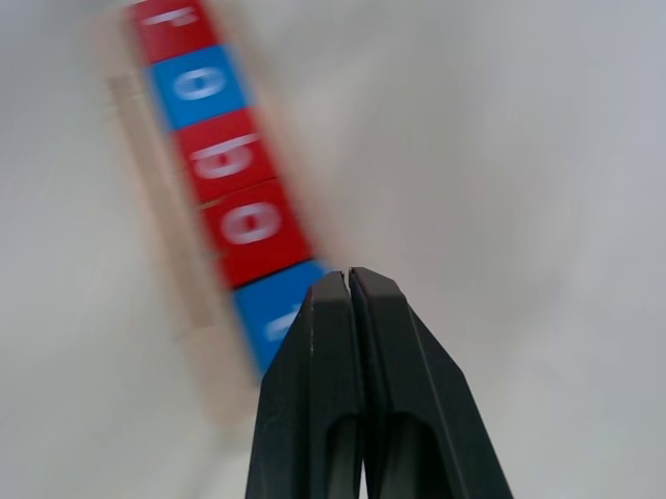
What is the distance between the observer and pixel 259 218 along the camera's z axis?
0.456ft

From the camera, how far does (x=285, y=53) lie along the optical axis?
177 mm

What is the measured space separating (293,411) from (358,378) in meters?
0.011

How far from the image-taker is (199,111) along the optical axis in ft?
0.491

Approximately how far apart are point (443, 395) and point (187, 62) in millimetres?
150

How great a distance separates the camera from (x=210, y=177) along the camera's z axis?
0.468 feet

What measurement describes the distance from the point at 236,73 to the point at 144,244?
74 mm

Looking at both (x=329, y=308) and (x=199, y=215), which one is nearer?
(x=329, y=308)

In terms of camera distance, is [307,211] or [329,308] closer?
[329,308]

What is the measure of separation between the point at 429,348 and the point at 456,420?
1.4cm

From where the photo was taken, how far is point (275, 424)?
0.060 m

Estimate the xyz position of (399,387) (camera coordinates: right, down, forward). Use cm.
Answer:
(1.1, 2.1, 6.1)

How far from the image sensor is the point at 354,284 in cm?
9.0

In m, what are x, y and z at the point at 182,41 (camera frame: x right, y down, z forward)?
(-0.056, -0.081, 0.159)

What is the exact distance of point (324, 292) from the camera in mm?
82

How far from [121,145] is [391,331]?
14.2 cm

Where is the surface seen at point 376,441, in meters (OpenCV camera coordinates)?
(0.008, 0.030, 0.063)

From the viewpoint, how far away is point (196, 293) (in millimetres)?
145

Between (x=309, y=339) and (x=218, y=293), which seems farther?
(x=218, y=293)

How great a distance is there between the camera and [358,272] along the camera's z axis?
0.095 m

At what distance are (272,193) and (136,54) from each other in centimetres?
8.7
